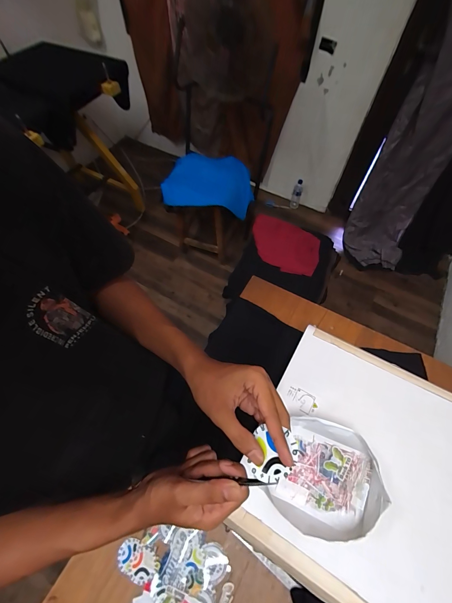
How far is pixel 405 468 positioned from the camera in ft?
1.581

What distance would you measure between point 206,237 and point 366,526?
1812 mm

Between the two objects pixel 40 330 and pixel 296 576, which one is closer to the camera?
pixel 40 330

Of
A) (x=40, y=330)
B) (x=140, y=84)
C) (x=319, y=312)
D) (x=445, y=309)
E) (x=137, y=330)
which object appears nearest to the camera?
(x=40, y=330)

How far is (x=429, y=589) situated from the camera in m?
0.403

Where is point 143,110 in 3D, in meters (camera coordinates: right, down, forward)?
(-0.668, -1.548, 2.259)

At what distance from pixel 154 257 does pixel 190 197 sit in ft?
2.024

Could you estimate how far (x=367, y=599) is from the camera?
15.67 inches

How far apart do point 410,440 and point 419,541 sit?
143mm

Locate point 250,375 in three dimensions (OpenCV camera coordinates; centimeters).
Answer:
(2.8, 8.3, 31.2)

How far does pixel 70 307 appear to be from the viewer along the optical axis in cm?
27.9

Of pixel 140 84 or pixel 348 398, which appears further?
pixel 140 84

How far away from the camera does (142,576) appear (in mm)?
537

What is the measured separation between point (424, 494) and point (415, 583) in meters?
0.120

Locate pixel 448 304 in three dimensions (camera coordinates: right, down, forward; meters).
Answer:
(1.382, 0.021, 1.728)

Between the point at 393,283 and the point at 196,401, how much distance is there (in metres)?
1.898

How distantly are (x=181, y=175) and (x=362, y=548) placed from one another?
1603 millimetres

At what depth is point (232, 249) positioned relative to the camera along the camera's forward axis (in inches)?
76.45

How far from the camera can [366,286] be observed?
180.1cm

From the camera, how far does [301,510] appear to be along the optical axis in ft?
1.473

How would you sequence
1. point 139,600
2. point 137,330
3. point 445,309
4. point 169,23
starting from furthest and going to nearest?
point 445,309
point 169,23
point 139,600
point 137,330

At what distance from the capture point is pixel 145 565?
0.544m

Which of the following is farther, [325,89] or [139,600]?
[325,89]
